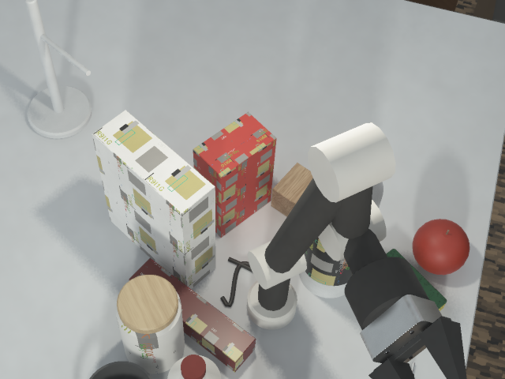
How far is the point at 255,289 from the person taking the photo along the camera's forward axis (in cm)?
118.3

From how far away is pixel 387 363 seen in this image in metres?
0.820

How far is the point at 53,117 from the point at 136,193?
13.15 inches

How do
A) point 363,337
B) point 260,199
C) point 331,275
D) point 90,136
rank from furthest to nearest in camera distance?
point 90,136 → point 260,199 → point 331,275 → point 363,337

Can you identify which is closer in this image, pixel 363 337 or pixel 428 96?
pixel 363 337

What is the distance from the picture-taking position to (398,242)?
4.174 feet

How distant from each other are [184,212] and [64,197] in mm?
337

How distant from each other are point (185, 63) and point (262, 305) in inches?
19.47

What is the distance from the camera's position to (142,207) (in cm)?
112.3

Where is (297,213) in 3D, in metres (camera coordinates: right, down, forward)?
(0.047, 0.025, 0.872)

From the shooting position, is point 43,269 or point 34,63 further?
point 34,63

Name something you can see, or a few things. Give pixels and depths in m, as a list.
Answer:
- jar (151, 323): 1.027 m

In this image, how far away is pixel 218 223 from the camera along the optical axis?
123.8 cm

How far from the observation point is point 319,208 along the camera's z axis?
816mm

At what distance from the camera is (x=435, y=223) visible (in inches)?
47.64

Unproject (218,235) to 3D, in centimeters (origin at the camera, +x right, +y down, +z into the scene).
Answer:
(-5.1, 7.0, 126.7)

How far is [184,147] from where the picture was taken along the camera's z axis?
135.5cm

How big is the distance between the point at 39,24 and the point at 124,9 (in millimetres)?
340
